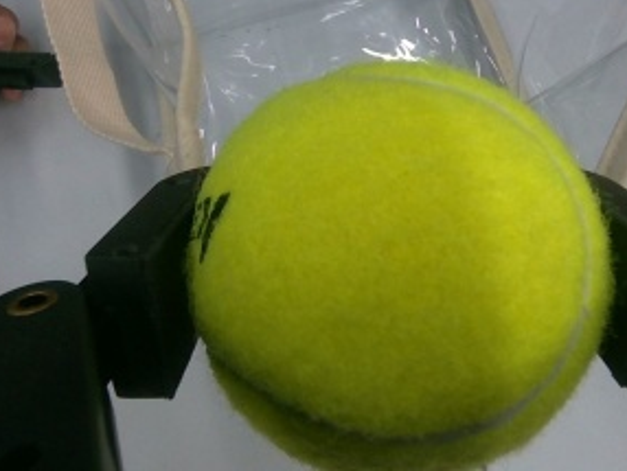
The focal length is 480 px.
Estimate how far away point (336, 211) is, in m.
0.067
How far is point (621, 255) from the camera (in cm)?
7.9
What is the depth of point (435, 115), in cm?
7.4
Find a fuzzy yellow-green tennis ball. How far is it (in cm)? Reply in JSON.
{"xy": [397, 263], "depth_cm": 6.5}
